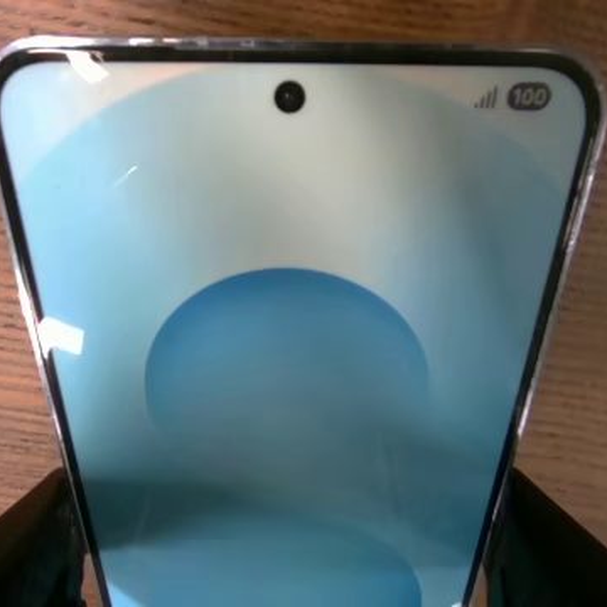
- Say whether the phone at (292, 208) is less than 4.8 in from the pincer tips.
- Yep
